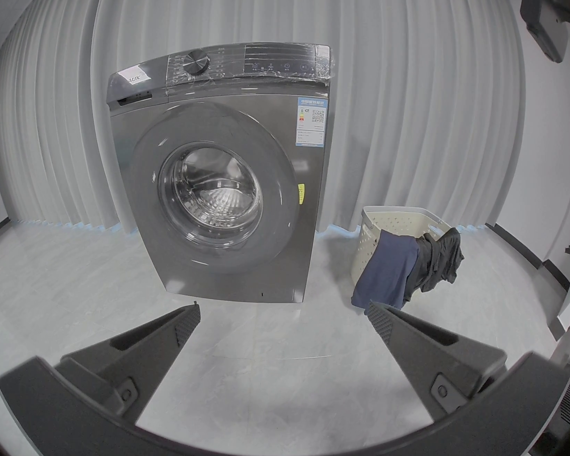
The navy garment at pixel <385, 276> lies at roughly 54.1 centimeters from the camera.
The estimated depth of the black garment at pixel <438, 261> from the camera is 53.9 centimeters.
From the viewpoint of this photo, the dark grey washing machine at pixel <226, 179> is 47.4 centimeters away.
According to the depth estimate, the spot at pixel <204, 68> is 27.7 centimeters from the camera.
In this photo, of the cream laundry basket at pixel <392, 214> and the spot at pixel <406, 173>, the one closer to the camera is the cream laundry basket at pixel <392, 214>.
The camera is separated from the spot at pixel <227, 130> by 35.0 centimeters.
